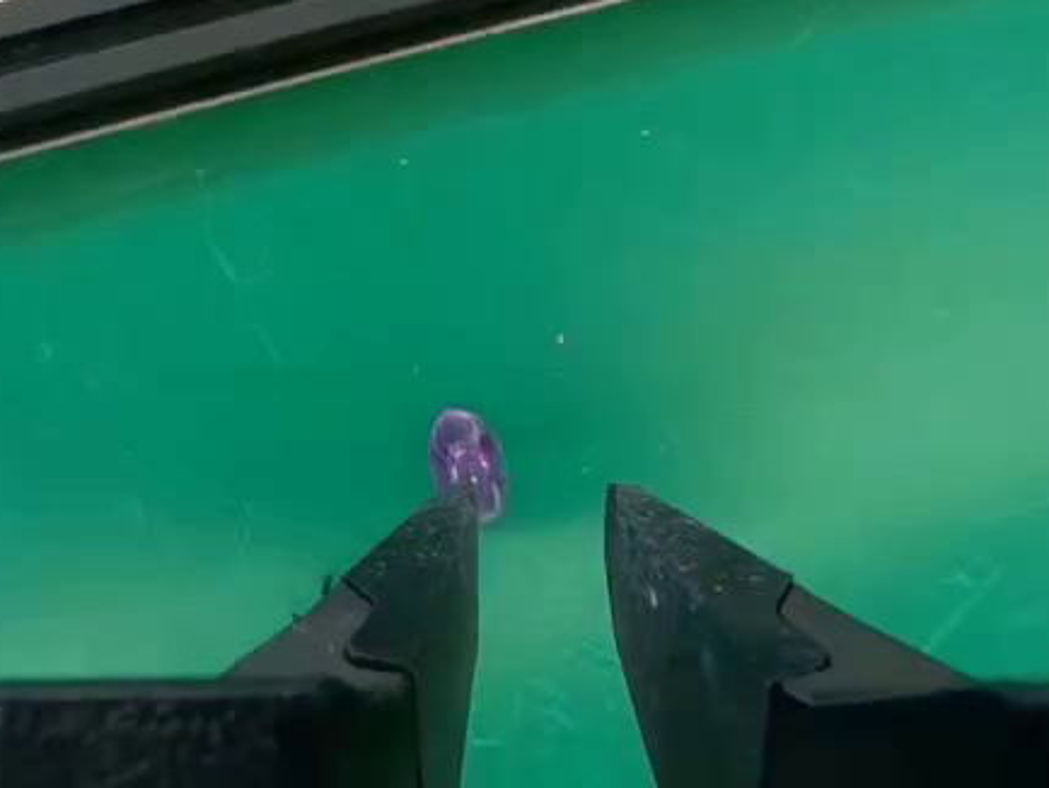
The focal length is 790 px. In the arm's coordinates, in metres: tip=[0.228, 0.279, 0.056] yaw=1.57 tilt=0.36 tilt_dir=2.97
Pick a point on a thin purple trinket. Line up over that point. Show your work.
Thin purple trinket: pixel (462, 443)
Where the gripper would land: (505, 471)
Offset right in the picture ≈ -0.009 m
Offset up in the picture ≈ 0.006 m
Picture right, in the arm's axes = (cos(yaw), sin(yaw)) = (cos(1.57), sin(1.57)) = (0.001, 1.000)
Picture up, in the arm's axes = (-sin(yaw), cos(yaw)) = (-1.000, 0.001)
Move = offset right · picture right + offset up · picture up = -0.009 · (0.001, 1.000) + 0.006 · (-1.000, 0.001) = (-0.006, -0.009) m
New position = tip + move = (0.228, 0.279) + (-0.006, -0.009) = (0.222, 0.270) m
Length of the move = √((-0.006)² + (-0.009)²) = 0.011 m
Already lined up (within 0.02 m)? 0.011 < 0.02, so yes
